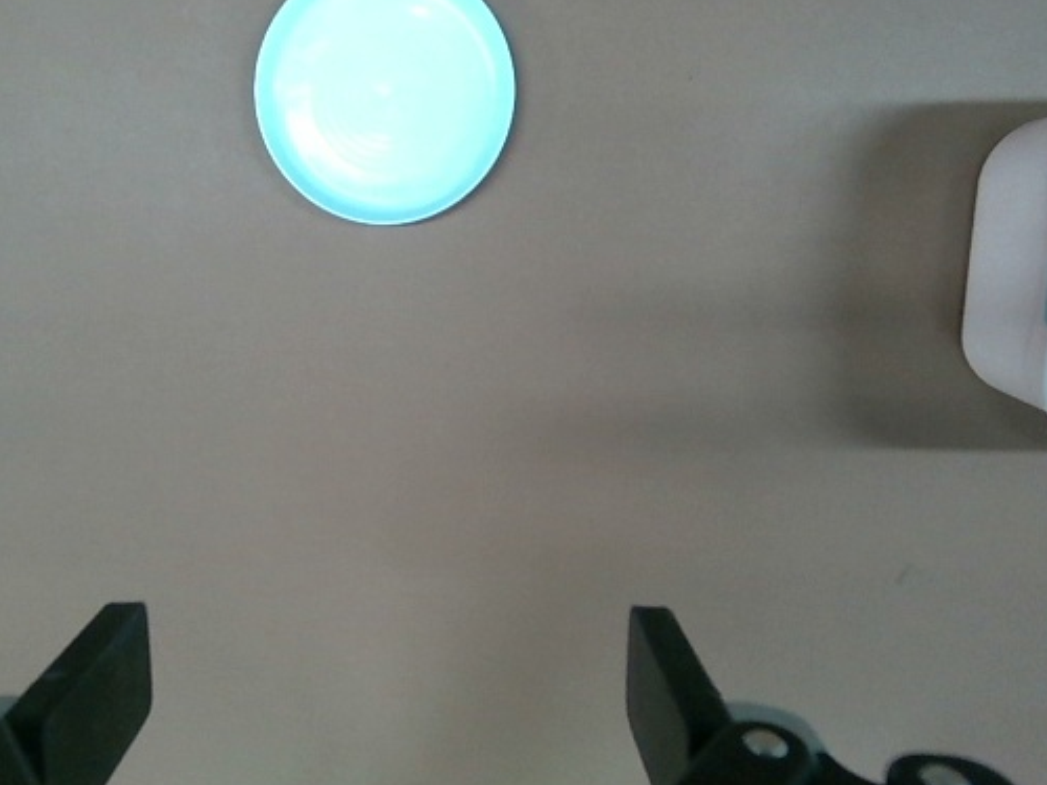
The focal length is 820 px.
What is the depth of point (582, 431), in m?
0.632
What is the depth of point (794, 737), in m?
0.109
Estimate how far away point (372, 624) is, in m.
0.667
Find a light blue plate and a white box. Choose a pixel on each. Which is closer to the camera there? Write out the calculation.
Light blue plate: pixel (382, 91), depth ≈ 58.9 cm
White box: pixel (1045, 284), depth ≈ 48.5 cm
Depths: 48.5 < 58.9
Answer: white box
